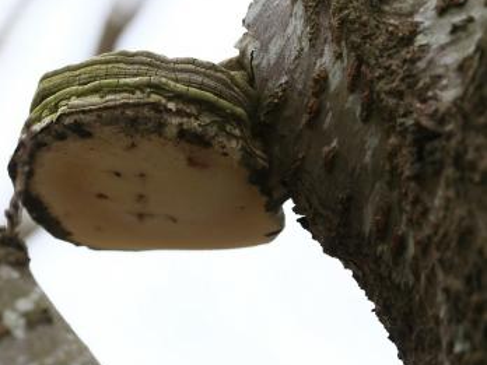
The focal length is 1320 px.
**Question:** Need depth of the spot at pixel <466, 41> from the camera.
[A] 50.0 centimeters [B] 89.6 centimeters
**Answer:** A

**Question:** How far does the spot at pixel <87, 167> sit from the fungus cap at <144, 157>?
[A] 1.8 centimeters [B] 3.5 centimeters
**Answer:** B

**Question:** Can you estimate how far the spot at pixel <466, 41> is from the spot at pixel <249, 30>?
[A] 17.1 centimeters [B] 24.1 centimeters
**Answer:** A

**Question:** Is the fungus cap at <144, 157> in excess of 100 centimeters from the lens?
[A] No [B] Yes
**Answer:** A

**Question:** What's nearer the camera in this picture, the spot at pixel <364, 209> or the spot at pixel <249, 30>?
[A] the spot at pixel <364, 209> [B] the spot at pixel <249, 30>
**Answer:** A

